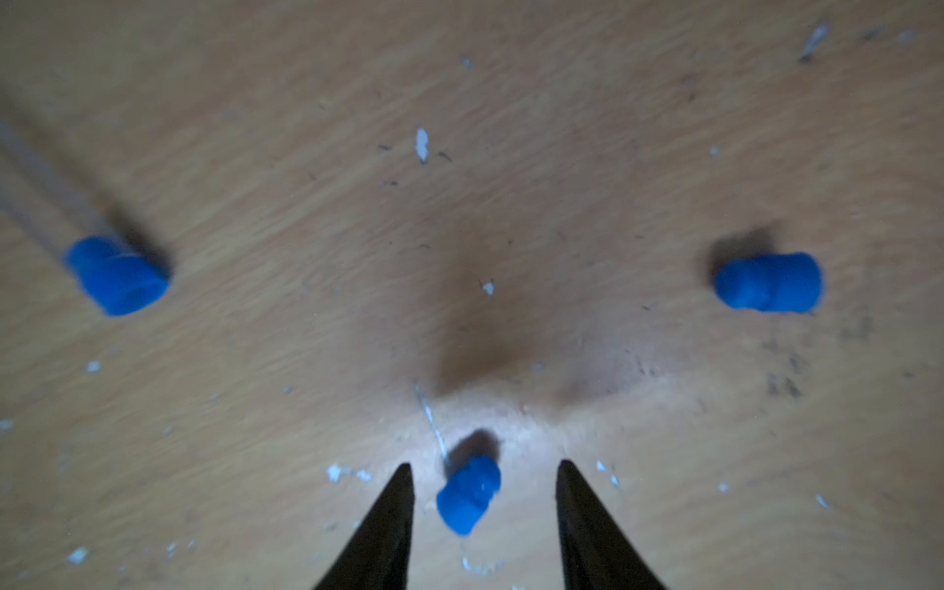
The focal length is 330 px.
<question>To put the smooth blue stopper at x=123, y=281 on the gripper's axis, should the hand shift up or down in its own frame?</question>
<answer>Shift up.</answer>
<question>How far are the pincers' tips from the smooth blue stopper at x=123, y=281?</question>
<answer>It measures 11.7 centimeters.</answer>
